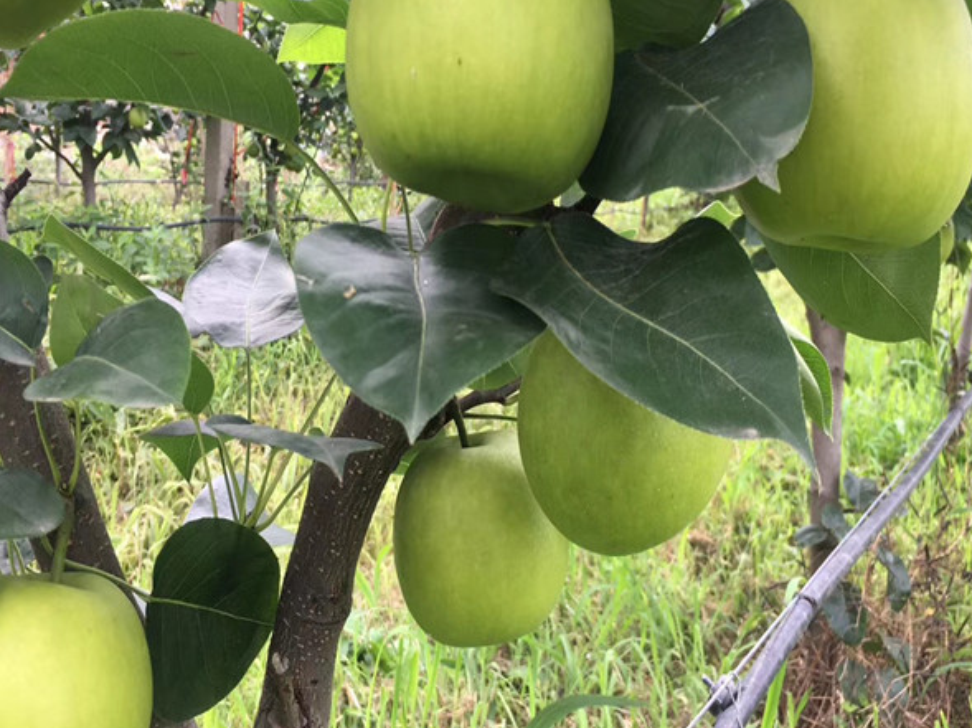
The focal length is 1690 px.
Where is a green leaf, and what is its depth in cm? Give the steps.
Location: (665, 324)
Edge pixels: (523, 238), (801, 403)
Size in the image = √((801 - 523)² + (403 - 238)²) = 323 px
Actual size ≈ 9.7 cm
Depth = focal length × actual size / size in the image = 1690 × 9.7 / 323 = 50.8 cm
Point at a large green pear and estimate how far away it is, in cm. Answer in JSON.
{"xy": [481, 42], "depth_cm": 50.2}
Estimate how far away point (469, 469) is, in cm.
66.4
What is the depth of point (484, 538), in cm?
65.7
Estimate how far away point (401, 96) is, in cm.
51.0
